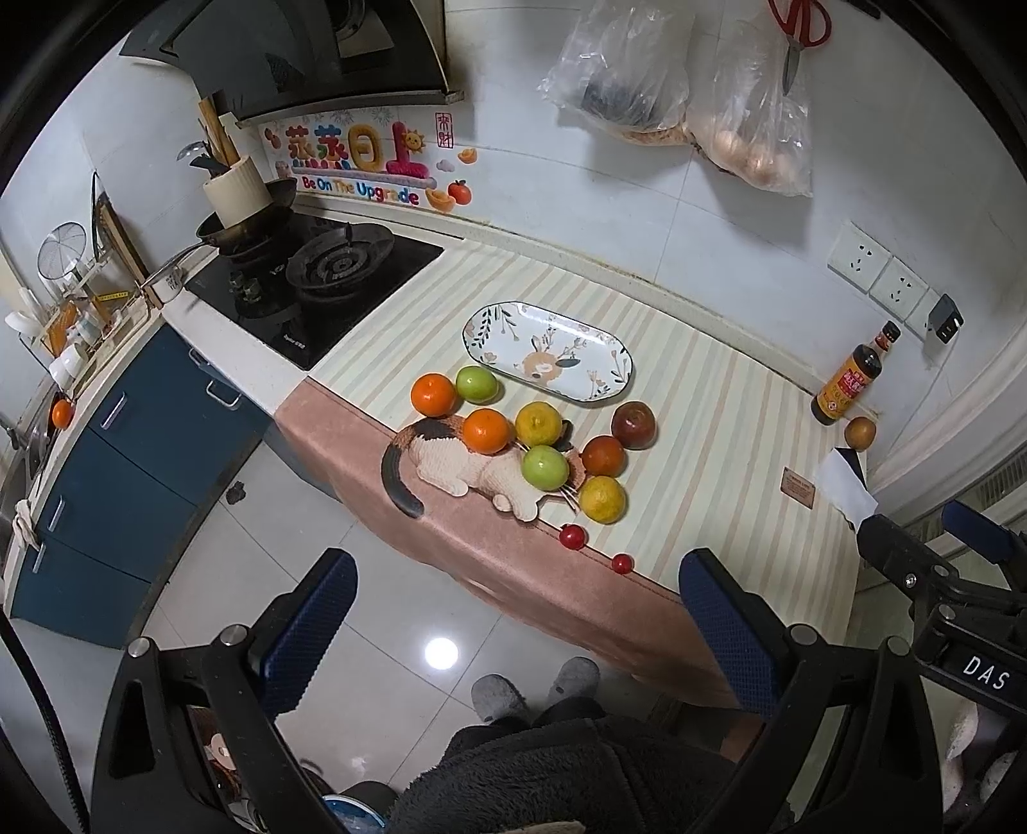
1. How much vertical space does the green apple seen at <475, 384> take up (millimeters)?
About 51 mm.
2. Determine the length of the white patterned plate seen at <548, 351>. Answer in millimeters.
About 281 mm.
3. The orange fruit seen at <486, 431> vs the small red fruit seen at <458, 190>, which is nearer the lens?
The orange fruit.
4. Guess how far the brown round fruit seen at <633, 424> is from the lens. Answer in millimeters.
About 515 mm.
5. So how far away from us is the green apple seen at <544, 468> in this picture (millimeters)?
About 481 mm.
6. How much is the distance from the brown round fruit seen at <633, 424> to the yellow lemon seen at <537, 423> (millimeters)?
About 131 mm.
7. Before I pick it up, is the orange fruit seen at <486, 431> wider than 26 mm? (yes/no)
Yes.
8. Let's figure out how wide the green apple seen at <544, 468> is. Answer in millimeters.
About 61 mm.
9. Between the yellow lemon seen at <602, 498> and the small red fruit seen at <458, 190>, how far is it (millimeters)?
About 694 mm.
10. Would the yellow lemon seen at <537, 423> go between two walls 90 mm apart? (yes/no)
Yes.
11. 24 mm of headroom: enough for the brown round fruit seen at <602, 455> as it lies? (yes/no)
No.
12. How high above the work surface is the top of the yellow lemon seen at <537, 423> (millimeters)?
About 54 mm.
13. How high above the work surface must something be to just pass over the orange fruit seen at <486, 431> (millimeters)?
About 46 mm.
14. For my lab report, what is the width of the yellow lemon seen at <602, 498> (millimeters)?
About 62 mm.
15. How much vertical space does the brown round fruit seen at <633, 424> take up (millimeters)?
About 56 mm.
